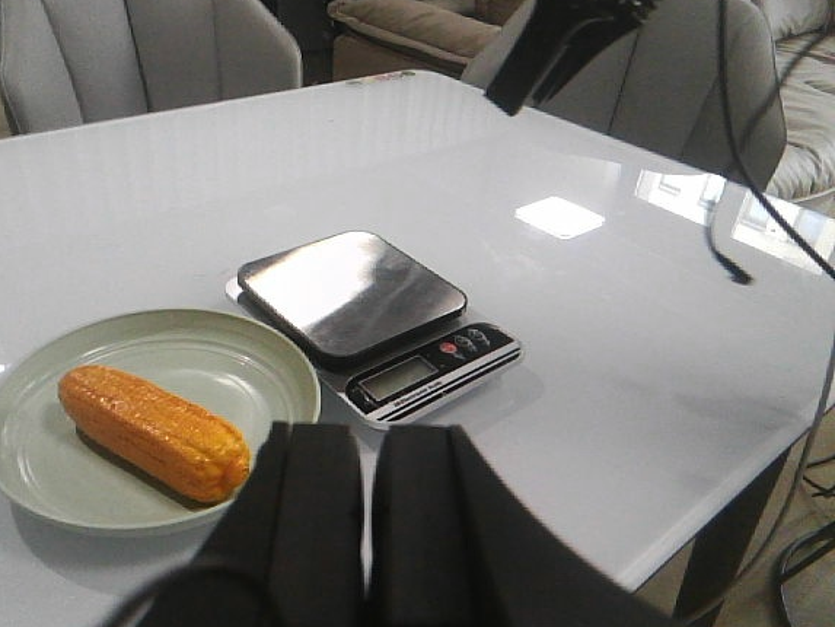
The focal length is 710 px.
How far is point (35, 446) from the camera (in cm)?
42.9
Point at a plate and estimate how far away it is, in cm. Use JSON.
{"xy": [225, 362], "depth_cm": 50.9}
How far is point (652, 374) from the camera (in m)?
0.546
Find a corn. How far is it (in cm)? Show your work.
Position in the image: (162, 433)
Edges: (134, 464), (172, 393)
Apparent size = √((172 - 134)² + (464 - 393)²) = 81 px
Actual size ≈ 4.4 cm
Depth = focal length × actual size / apparent size = 710 × 4.4 / 81 = 38.6 cm
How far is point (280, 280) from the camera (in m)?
0.551
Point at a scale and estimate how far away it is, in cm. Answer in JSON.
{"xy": [383, 328], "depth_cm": 50.5}
